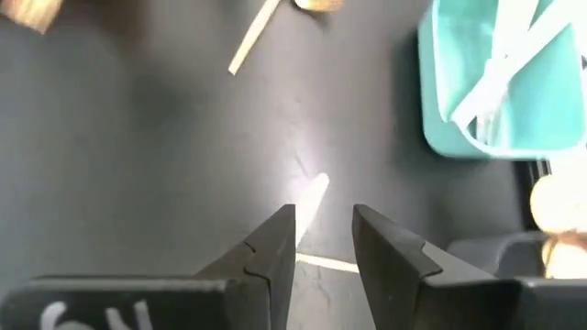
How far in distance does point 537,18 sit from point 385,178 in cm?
23.5

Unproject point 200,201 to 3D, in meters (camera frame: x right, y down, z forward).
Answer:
(-0.098, 0.035, 0.295)

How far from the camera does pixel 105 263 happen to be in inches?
10.70

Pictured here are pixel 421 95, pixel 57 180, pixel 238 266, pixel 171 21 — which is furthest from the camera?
pixel 421 95

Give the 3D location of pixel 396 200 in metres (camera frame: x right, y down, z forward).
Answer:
(0.110, 0.039, 0.330)

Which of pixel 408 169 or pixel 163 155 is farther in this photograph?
pixel 408 169

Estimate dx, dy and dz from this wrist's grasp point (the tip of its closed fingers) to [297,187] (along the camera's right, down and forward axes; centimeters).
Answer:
(-1.1, 0.5, 20.5)

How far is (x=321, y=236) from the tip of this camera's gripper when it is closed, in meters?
0.208

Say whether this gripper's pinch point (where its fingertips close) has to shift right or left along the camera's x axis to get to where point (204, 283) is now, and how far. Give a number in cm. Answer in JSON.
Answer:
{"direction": "left", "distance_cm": 2.2}

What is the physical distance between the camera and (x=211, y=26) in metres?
0.328

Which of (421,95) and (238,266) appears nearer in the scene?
(238,266)

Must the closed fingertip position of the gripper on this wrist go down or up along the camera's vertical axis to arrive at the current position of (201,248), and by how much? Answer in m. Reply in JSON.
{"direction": "down", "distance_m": 0.063}

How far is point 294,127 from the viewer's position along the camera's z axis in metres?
0.324

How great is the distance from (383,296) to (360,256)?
0.018m

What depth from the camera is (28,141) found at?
0.278 m

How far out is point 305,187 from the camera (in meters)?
0.316

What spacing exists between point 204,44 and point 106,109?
0.398ft

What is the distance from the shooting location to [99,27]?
30.6cm

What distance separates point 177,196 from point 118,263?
3.13 inches

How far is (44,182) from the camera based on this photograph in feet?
0.900

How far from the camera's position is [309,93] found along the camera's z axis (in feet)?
1.096

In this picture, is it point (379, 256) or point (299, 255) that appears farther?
point (299, 255)

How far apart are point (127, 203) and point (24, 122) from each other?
124mm

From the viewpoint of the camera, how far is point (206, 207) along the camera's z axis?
11.62 inches

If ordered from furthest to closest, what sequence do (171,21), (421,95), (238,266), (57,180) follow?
1. (421,95)
2. (171,21)
3. (57,180)
4. (238,266)

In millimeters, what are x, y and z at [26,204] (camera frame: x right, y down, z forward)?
(-250, 36, 269)

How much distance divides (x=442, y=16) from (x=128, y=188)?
1.335 feet
